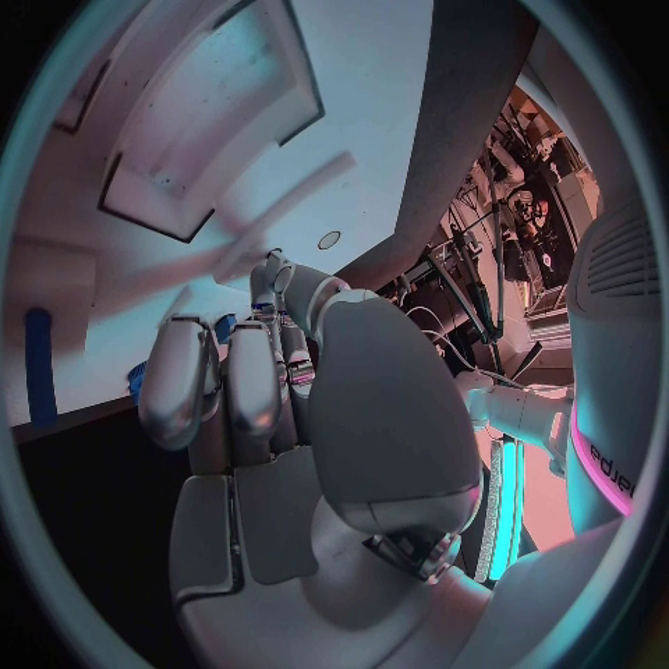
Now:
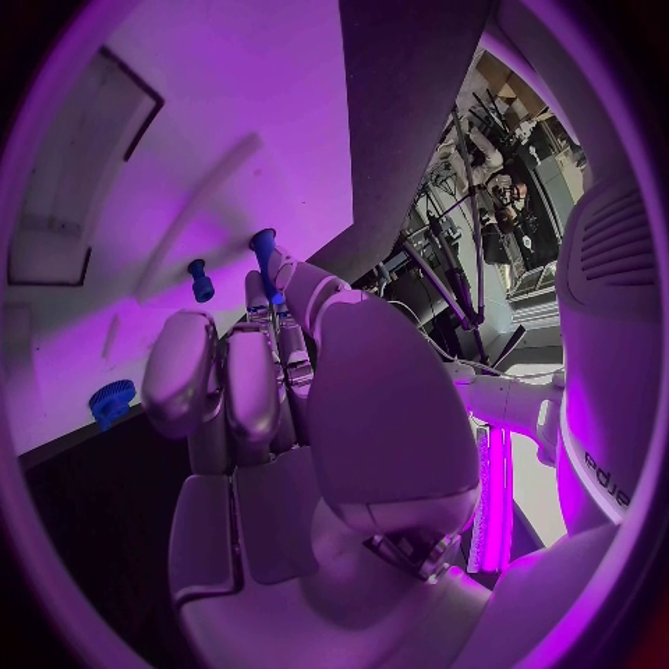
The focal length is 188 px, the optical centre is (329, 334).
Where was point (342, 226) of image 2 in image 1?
[383, 236]
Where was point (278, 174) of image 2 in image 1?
[354, 188]
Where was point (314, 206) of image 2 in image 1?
[370, 217]
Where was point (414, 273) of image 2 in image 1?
[435, 285]
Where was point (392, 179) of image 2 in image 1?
[430, 197]
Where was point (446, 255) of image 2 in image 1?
[468, 269]
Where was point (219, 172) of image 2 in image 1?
[318, 177]
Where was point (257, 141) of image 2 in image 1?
[350, 159]
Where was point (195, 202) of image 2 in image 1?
[294, 198]
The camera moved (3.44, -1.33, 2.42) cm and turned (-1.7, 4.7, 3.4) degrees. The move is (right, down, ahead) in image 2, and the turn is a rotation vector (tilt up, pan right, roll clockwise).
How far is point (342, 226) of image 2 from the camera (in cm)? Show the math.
Match in image 1: (383, 236)
Lens distortion: too large to triangulate
Depth ≈ 21.4 cm
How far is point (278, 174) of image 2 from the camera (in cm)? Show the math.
Match in image 1: (354, 188)
Lens distortion: too large to triangulate
Depth ≈ 9.5 cm
